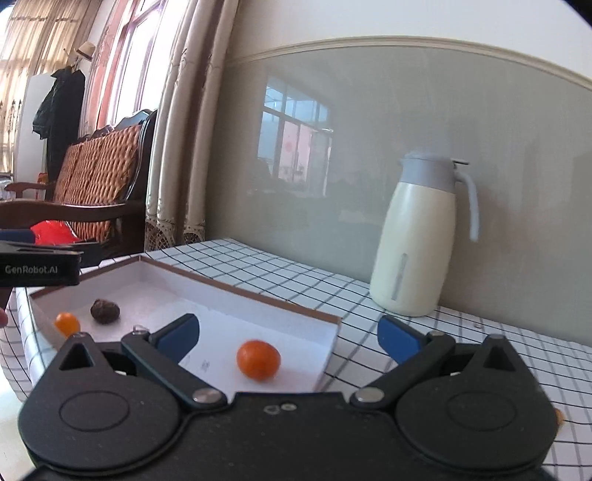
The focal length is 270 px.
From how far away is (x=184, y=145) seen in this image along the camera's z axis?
2.282ft

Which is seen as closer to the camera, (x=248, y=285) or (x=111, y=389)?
(x=111, y=389)

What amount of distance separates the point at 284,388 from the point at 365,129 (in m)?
0.517

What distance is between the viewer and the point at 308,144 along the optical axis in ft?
2.013

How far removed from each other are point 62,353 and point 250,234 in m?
0.686

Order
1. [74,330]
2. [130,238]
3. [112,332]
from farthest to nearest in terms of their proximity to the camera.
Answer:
[130,238] → [112,332] → [74,330]

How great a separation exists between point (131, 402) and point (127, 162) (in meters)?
0.971

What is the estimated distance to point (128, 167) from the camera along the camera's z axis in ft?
2.598

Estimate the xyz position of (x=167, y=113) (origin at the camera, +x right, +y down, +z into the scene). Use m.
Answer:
(-0.352, -0.399, 0.665)

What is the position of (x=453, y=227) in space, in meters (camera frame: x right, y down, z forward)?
(0.273, -0.042, 0.401)

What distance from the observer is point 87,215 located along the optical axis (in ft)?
2.063

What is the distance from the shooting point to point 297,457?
40mm

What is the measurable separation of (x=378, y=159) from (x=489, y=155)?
0.772 feet

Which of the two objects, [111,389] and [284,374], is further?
[284,374]

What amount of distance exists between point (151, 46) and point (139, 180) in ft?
3.520

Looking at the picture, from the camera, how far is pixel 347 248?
0.596 metres

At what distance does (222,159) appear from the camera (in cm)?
76.5

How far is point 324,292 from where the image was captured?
491mm

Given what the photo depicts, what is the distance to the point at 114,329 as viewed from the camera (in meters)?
0.276

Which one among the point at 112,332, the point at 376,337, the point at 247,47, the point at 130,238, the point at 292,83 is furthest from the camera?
the point at 130,238

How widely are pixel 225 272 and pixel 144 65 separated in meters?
1.464

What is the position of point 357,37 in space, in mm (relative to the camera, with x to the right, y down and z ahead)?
(161, -511, 496)

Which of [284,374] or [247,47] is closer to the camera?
[284,374]
